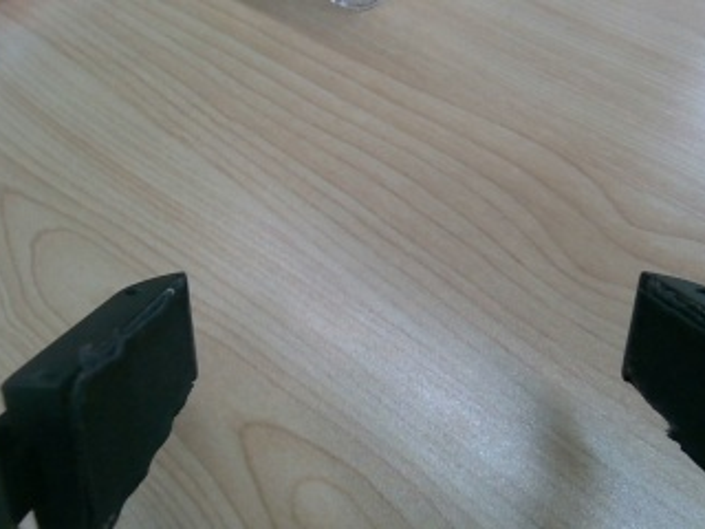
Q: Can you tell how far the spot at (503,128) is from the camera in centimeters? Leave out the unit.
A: 17.2
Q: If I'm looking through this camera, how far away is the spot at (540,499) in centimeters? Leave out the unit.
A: 10.9
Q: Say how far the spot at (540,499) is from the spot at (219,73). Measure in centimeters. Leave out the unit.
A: 19.0
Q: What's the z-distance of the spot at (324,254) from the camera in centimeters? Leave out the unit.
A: 14.9
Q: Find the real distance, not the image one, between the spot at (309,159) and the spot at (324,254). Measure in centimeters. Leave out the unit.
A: 4.1
